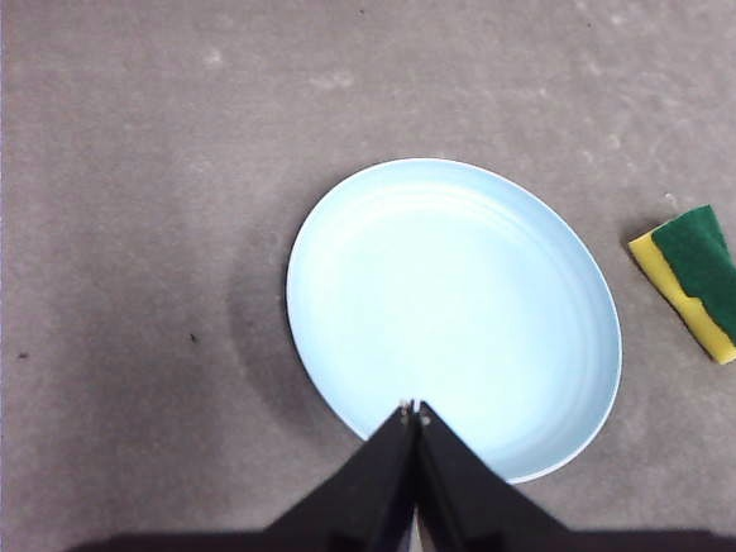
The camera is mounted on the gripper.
gripper-closest of the sponge and the plate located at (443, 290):
the plate
